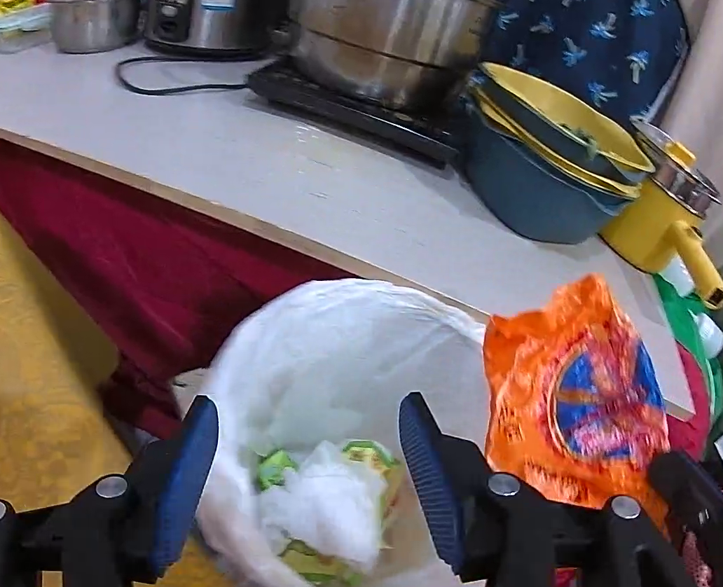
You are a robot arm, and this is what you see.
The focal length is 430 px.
Estimate depth: the point at (314, 92). Answer in cm. Round it.
Answer: 48 centimeters
Distance of the point at (599, 329) from the lens in cm? Round it.
Answer: 18 centimeters
From this vantage point, how far off is the point at (335, 288) in cm? Round it.
Answer: 32 centimeters
